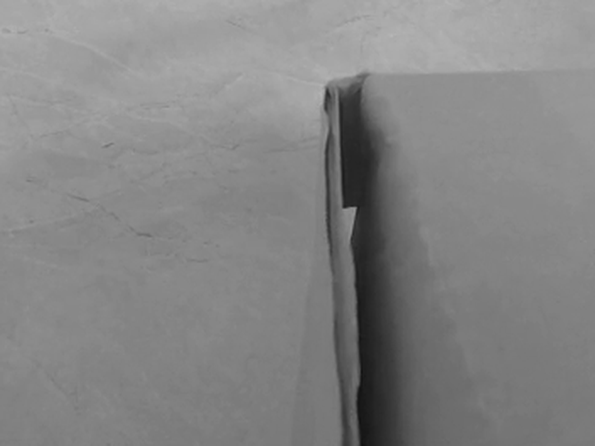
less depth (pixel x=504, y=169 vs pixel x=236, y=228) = pixel x=504, y=169
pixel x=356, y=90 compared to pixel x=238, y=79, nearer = pixel x=356, y=90
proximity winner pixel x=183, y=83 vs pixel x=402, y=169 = pixel x=402, y=169
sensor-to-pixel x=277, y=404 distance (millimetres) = 144
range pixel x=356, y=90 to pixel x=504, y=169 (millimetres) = 25
